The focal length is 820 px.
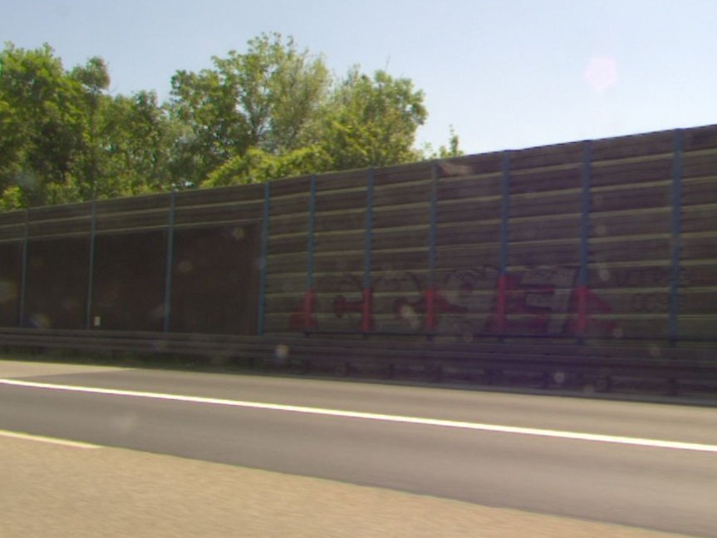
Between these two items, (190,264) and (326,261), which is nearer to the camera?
(326,261)

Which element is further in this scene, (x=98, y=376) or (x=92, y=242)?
(x=92, y=242)

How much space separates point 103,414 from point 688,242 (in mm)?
10351

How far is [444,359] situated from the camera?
16922mm

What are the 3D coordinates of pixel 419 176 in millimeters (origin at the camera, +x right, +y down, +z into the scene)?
(1490, -2096, 19542)

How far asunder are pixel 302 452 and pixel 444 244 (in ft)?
34.8

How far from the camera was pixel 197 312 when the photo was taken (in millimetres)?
24941

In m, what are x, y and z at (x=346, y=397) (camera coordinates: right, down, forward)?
(-0.16, 2.15, 14.48)

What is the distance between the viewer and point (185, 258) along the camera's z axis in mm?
25383

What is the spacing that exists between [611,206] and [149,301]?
15454mm

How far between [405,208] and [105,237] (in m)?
12.3

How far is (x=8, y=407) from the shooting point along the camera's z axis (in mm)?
13859

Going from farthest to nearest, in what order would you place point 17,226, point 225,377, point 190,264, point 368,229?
point 17,226
point 190,264
point 368,229
point 225,377

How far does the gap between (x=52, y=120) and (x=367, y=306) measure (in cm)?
3185

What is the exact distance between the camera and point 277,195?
23.1 meters

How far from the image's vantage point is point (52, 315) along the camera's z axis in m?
30.1

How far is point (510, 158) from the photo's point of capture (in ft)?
58.5

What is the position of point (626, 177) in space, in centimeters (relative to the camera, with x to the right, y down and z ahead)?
(534, -179, 1578)

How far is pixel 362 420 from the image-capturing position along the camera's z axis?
11.5 m

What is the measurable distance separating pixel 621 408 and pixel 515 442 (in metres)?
3.63

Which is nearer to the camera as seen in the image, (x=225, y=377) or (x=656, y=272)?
(x=656, y=272)

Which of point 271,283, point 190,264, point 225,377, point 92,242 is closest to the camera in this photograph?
point 225,377

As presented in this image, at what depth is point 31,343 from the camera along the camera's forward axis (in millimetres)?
28115
